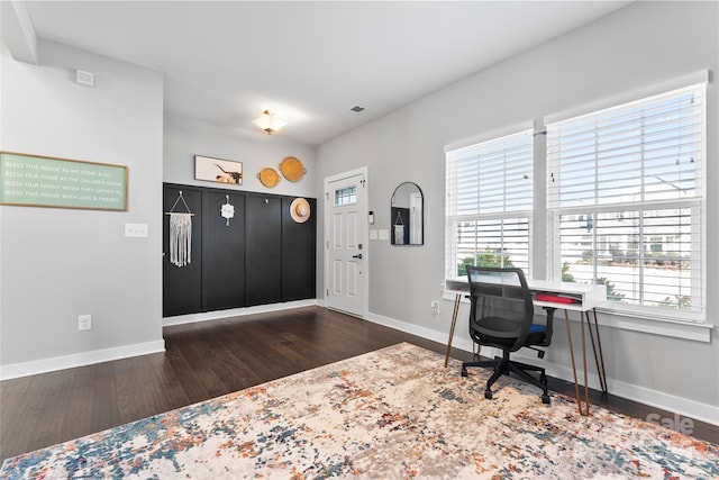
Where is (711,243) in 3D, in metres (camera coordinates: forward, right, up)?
(1.96, 2.16, -0.02)

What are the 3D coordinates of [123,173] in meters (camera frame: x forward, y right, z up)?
(3.09, -2.29, 0.64)

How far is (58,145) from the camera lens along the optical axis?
2.81 m

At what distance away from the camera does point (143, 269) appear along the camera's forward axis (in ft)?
10.5

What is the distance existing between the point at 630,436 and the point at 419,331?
2.12 metres

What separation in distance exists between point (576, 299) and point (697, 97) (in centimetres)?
149

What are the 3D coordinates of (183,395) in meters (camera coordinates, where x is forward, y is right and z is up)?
(2.31, -1.27, -1.12)

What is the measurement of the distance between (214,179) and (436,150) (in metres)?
3.17

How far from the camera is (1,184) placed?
259 cm

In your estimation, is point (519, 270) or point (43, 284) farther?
point (43, 284)

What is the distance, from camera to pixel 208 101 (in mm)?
3953

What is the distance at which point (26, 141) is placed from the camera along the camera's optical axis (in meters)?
2.68

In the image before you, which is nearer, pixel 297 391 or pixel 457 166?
pixel 297 391

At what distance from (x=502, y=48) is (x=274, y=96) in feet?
8.14

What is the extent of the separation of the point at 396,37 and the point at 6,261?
371 centimetres

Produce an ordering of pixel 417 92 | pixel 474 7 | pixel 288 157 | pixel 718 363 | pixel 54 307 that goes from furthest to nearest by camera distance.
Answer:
pixel 288 157
pixel 417 92
pixel 54 307
pixel 474 7
pixel 718 363

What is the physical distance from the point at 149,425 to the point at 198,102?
141 inches

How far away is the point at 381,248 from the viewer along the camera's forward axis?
436 centimetres

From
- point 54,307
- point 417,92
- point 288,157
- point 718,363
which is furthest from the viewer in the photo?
point 288,157

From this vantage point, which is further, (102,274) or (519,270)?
(102,274)

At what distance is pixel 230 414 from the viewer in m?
2.04

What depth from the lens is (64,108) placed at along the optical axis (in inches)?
112

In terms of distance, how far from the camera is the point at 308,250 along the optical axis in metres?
5.59
